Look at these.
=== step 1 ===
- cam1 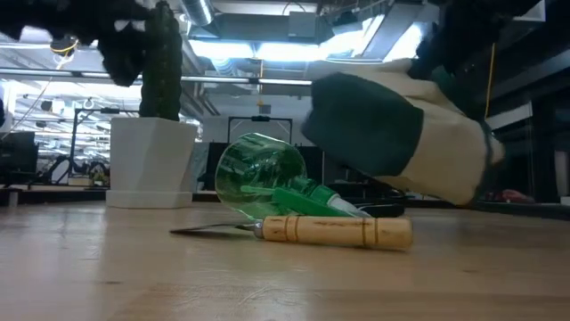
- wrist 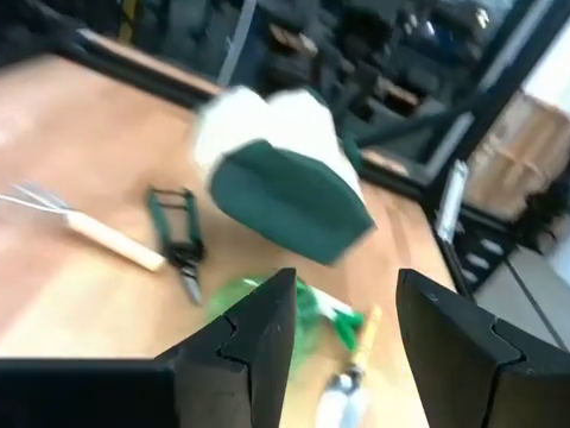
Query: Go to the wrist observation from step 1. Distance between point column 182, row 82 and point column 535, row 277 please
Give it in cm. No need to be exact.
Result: 302 centimetres
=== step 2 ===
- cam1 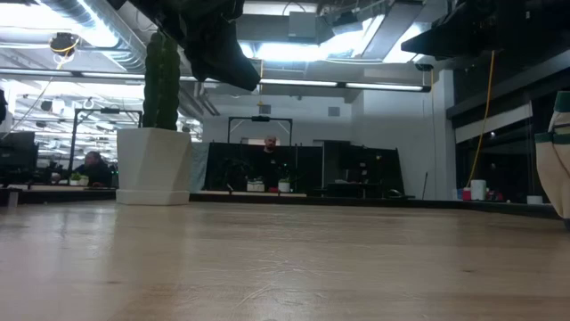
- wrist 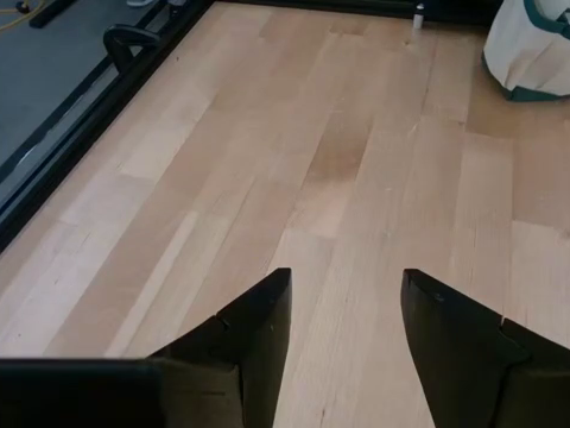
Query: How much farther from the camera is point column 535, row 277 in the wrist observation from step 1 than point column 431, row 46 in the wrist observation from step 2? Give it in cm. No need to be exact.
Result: 232 centimetres
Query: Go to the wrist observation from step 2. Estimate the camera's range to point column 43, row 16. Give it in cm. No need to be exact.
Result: 247 centimetres
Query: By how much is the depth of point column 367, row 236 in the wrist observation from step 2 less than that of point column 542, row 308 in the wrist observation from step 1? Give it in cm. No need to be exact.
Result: 211 centimetres
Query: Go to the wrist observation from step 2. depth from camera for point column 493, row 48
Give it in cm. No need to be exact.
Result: 40 centimetres
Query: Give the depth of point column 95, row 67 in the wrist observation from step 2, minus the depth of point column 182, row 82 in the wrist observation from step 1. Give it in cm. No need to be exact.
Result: 137 centimetres
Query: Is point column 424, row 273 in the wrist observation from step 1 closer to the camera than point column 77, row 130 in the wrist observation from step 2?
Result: no
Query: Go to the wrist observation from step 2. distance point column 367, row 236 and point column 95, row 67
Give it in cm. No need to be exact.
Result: 224 centimetres
